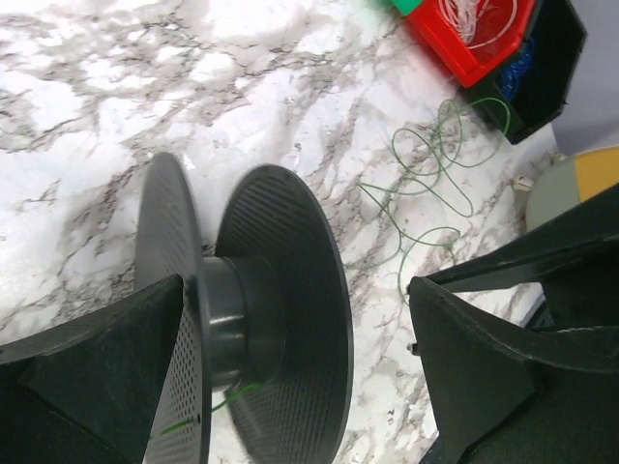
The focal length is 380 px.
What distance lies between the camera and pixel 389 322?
448 mm

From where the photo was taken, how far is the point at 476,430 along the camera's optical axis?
0.089 meters

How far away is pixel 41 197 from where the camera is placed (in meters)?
0.268

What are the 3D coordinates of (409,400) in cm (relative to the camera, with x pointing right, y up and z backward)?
(12.1, -20.5, -47.1)

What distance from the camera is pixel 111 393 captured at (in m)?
0.096

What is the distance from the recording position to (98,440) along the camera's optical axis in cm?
9.0

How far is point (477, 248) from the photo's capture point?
534mm

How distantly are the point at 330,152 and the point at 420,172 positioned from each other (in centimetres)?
13.6

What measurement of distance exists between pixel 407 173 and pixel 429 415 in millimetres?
314

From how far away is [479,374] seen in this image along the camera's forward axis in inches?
3.45

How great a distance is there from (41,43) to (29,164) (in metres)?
0.086

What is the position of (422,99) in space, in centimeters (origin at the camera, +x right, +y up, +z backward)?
(13.6, 17.1, -46.8)

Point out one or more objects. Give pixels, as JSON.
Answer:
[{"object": "hair-thin greenish cable", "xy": [430, 184]}]

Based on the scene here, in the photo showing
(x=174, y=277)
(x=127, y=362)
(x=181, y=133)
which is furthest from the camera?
(x=181, y=133)

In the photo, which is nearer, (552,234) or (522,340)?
(522,340)

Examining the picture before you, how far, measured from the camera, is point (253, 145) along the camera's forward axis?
0.353m

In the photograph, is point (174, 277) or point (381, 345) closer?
point (174, 277)

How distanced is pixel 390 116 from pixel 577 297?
12.25 inches
